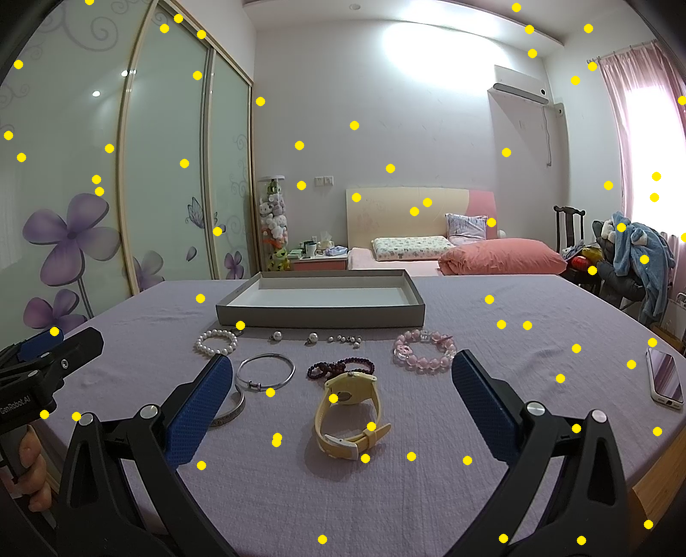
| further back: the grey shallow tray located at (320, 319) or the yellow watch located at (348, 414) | The grey shallow tray. |
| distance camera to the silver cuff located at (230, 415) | 0.206 m. |
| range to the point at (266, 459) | 0.165 m. |
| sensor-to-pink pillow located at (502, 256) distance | 1.217 m. |
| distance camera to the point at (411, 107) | 2.106 m. |
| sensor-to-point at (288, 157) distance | 2.288 m. |
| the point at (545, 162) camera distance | 2.134 m. |
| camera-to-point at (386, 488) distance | 0.138 m. |
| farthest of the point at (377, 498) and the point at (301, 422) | The point at (301, 422). |
